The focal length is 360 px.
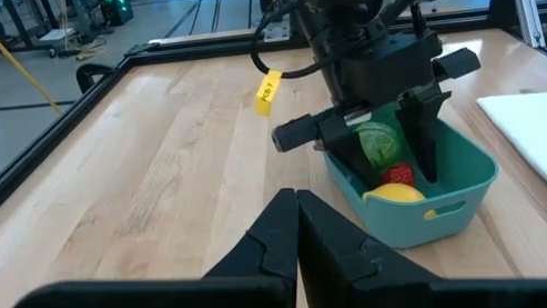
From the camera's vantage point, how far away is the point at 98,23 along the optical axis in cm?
421.1

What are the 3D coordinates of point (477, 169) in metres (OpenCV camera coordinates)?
(0.163, 0.012, 0.289)

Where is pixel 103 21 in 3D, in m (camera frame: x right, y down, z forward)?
(-2.045, -1.590, 4.218)

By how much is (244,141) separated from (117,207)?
16.6 centimetres

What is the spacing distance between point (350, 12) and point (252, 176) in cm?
19.5

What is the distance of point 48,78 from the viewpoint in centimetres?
323.4

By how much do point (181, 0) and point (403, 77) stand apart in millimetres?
5020

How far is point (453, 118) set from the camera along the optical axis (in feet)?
1.43

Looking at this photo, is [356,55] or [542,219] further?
[542,219]

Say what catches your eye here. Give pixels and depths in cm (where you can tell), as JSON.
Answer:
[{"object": "round green fruit", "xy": [380, 145], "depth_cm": 32.3}, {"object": "strawberry", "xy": [399, 175], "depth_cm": 31.8}, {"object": "yellow tag", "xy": [267, 92]}]

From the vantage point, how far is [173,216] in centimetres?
35.3

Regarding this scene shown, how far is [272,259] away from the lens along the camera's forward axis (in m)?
0.07

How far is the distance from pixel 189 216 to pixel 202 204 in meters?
0.02

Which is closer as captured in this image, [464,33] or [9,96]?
[464,33]

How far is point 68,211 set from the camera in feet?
1.23

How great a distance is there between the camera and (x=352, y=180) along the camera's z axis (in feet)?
1.11

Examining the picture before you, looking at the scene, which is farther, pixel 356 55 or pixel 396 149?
pixel 396 149

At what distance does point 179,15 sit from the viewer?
13.517 ft
